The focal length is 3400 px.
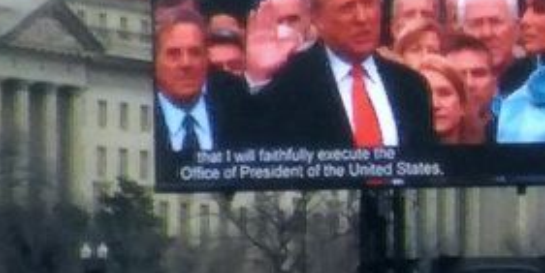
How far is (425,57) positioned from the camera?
142 feet

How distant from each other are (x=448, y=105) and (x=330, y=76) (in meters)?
1.61

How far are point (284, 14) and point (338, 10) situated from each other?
2.64 ft

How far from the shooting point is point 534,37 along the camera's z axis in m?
43.4

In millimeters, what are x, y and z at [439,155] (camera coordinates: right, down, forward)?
(2143, 248, 43644)

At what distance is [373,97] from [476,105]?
4.45 ft

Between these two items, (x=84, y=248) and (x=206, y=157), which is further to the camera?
(x=84, y=248)

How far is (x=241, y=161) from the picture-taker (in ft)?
146

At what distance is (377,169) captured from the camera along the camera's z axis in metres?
43.8

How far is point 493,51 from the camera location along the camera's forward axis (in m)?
43.2

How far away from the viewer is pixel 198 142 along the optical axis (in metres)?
44.5

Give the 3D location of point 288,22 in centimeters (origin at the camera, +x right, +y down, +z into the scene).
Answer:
(20, -148, 4398)

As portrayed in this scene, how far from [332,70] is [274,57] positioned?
0.78m

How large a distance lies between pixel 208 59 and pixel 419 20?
288 cm

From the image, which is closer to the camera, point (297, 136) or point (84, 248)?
point (297, 136)

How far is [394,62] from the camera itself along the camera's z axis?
43538 mm

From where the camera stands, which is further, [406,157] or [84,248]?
[84,248]

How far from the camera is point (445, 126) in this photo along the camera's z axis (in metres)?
43.5

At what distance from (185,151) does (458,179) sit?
3.73 meters

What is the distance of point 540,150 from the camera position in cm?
4329

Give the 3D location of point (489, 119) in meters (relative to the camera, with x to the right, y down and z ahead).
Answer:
(2.78, -0.22, 43.41)
